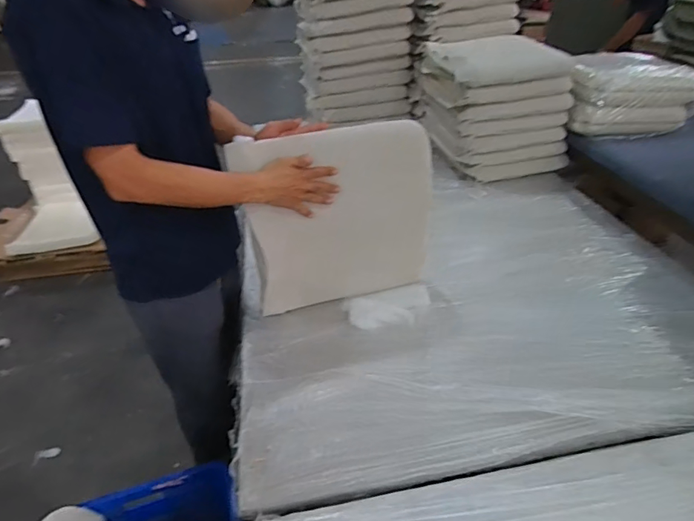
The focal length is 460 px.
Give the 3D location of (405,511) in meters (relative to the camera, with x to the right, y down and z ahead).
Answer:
(0.098, 0.415, 0.751)

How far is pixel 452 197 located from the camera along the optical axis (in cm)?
151.0

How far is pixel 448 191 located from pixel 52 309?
75.68 inches

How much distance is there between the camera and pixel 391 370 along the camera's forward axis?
3.200ft

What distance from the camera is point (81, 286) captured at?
2404 mm

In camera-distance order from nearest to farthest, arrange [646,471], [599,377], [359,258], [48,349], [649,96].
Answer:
1. [646,471]
2. [599,377]
3. [359,258]
4. [649,96]
5. [48,349]

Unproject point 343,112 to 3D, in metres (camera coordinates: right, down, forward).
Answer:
(-0.011, -0.651, 2.012)

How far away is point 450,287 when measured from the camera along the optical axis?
1.264 metres

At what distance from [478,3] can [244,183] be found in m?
1.387

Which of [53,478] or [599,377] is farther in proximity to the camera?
[53,478]

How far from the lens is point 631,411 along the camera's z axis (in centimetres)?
86.1

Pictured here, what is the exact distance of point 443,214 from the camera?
1.493 meters

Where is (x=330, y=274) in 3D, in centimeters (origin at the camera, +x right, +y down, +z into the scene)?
(-4.1, 3.5, 112.3)

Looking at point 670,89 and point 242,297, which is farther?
point 670,89

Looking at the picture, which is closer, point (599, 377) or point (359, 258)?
point (599, 377)

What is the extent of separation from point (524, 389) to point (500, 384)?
49mm

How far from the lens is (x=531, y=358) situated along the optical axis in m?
0.999

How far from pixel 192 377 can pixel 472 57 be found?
1313mm

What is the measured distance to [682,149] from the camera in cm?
169.8

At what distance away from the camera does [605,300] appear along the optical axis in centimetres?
115.7

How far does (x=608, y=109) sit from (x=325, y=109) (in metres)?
1.089

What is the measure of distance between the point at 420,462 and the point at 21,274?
240.6cm

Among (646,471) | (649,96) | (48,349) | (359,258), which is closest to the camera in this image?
(646,471)
